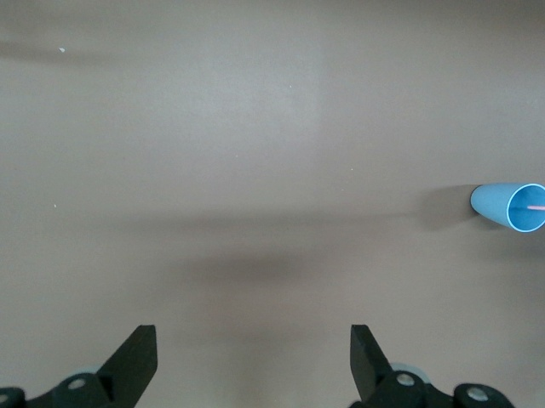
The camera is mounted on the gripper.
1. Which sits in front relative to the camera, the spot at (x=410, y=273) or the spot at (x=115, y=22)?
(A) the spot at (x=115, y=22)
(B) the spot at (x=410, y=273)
A
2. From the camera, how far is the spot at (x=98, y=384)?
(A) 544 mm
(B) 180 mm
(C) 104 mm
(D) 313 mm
C
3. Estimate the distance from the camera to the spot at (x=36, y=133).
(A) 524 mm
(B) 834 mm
A
